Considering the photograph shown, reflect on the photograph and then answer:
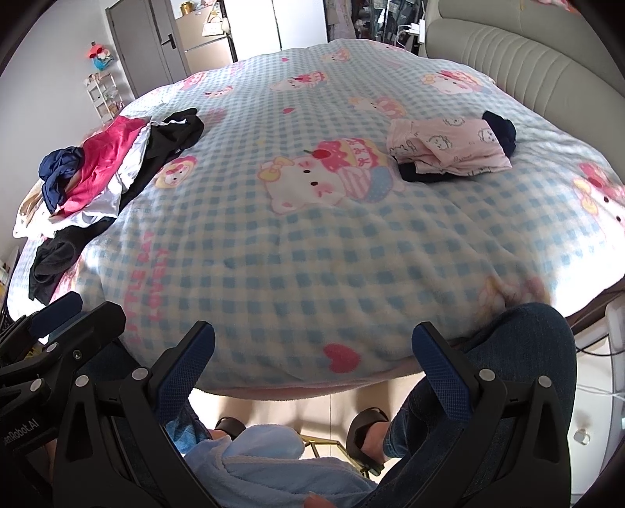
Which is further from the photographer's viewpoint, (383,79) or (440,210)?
(383,79)

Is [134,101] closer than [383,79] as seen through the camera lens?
No

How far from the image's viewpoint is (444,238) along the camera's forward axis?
232 mm

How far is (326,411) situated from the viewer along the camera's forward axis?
0.558 metres

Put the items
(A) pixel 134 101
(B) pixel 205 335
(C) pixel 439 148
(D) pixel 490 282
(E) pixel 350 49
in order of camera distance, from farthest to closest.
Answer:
1. (A) pixel 134 101
2. (E) pixel 350 49
3. (C) pixel 439 148
4. (D) pixel 490 282
5. (B) pixel 205 335

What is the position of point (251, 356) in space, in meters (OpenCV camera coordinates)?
(-0.060, 0.102, 0.222)

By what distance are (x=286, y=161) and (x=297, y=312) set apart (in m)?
0.259

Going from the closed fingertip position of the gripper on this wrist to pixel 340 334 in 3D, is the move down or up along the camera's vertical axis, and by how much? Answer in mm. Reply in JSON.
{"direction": "down", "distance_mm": 37}

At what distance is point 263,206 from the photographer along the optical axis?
0.313m

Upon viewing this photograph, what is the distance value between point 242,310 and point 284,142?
1.064 ft

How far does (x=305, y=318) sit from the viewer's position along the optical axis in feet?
0.736

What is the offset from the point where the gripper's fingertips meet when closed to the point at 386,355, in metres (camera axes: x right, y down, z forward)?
(0.072, 0.060, 0.081)

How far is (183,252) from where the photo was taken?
28.5 cm

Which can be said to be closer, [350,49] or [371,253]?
[371,253]

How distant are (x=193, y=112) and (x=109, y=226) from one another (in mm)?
488

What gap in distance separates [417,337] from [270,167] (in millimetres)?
342

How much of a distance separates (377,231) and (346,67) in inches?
32.23

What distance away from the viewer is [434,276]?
0.217 metres

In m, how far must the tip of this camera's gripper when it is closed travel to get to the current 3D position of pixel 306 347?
0.101

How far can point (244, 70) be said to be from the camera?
0.809m

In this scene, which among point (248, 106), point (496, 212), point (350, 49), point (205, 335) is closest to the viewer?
point (205, 335)

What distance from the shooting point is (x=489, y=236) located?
0.220m

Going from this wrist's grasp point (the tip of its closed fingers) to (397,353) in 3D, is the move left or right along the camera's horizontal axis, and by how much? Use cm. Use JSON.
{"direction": "right", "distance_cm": 8.2}

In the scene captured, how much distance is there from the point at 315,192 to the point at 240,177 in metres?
0.134

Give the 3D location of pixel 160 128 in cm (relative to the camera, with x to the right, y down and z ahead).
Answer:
(-36.8, -31.0, 44.3)

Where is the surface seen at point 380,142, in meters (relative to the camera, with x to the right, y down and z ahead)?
(0.125, -0.202, 0.387)

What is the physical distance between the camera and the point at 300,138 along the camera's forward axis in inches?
16.47
